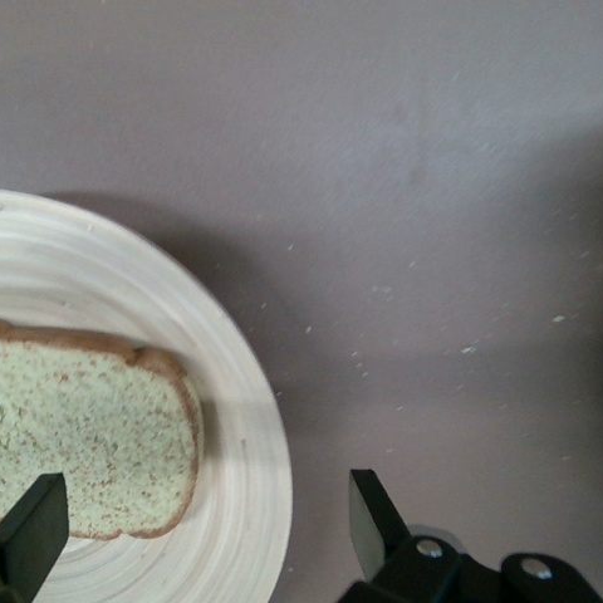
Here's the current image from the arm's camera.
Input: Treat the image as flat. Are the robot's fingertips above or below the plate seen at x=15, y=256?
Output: below
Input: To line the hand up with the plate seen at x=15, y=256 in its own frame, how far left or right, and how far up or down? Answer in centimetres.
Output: left by 9.4 centimetres, up by 7.4 centimetres
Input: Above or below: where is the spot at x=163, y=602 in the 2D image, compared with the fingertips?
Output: below
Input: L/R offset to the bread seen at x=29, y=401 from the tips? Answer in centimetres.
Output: left by 9.2 centimetres
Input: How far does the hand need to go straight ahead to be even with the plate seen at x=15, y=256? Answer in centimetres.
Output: about 7.4 centimetres
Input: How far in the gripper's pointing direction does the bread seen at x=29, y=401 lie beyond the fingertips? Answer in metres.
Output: about 0.076 metres
